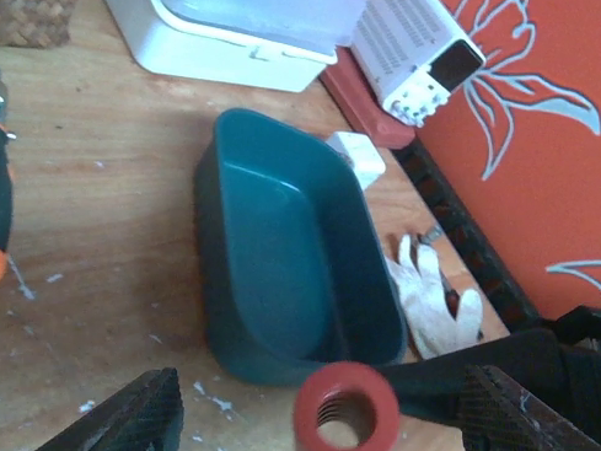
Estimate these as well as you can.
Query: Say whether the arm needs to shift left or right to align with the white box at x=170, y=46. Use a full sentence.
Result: Relative to my fingers, the white box at x=170, y=46 is on my left.
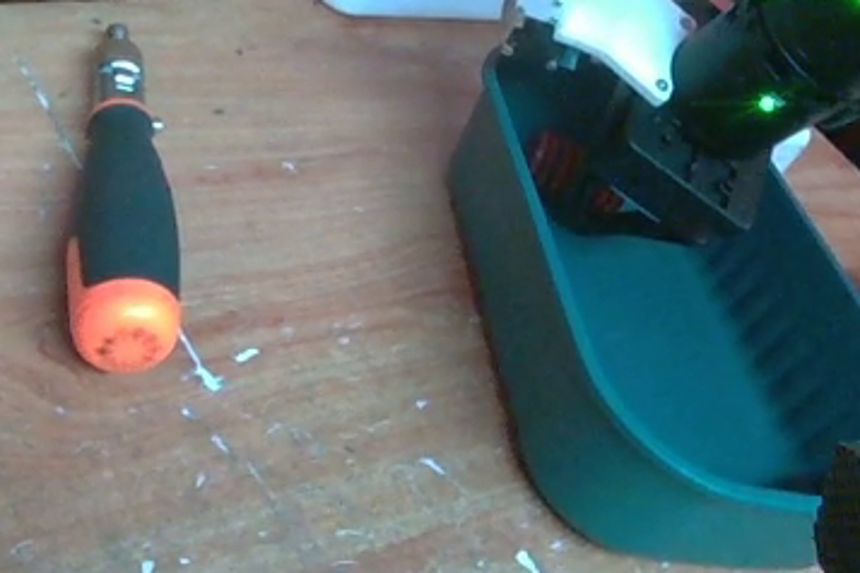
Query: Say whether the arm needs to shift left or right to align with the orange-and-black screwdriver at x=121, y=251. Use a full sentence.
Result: Relative to my fingers, the orange-and-black screwdriver at x=121, y=251 is on my left.
